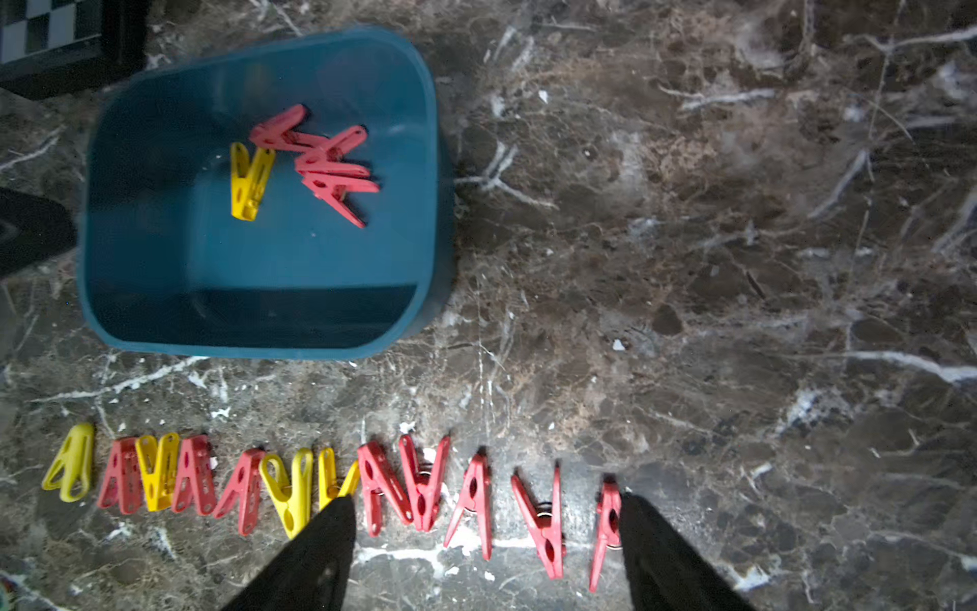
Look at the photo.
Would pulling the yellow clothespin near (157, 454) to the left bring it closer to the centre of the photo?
No
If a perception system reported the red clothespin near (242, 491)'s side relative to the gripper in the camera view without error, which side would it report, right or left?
Left
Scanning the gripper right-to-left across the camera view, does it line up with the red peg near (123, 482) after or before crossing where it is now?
After
